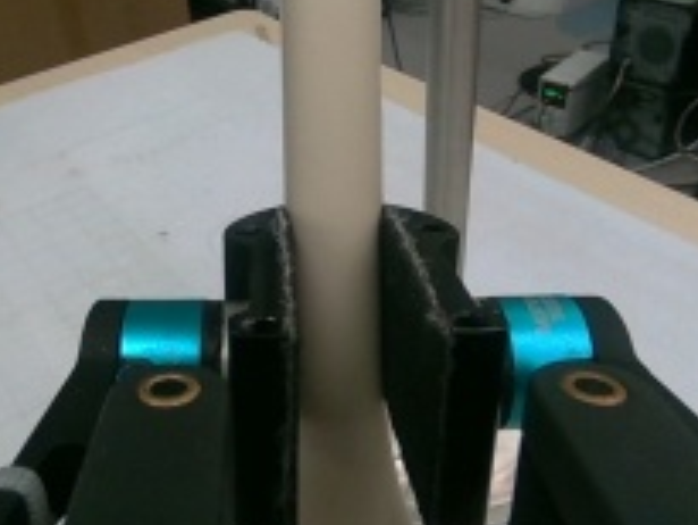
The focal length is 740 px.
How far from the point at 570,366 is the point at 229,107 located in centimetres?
60.8

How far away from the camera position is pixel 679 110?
5.521 ft

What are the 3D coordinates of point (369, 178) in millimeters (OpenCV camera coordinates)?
(2, -11, 102)

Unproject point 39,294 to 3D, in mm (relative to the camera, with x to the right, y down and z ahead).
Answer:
(-196, 21, 449)

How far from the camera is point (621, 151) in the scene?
1784 millimetres

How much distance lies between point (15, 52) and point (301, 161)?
7.010 ft

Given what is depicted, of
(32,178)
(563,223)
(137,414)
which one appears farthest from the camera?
(32,178)

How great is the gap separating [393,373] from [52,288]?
1.333 ft

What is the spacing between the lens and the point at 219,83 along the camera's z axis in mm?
690

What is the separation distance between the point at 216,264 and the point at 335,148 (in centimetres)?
38.0

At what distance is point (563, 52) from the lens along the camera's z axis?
2.281m

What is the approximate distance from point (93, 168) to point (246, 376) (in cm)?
54.2

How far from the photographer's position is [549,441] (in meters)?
0.067

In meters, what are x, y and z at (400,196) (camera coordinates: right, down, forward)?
(0.034, -0.046, 0.524)

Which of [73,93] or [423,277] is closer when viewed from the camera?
[423,277]

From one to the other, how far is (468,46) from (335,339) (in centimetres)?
18.0

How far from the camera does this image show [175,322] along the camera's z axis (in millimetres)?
82

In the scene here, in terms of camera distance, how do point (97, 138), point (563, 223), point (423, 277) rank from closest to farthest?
1. point (423, 277)
2. point (563, 223)
3. point (97, 138)

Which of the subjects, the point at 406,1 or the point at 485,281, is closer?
the point at 485,281

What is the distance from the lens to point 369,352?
0.352 ft

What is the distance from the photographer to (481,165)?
55.2cm

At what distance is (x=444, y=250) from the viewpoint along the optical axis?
0.312 ft

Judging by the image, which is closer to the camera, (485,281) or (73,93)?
(485,281)
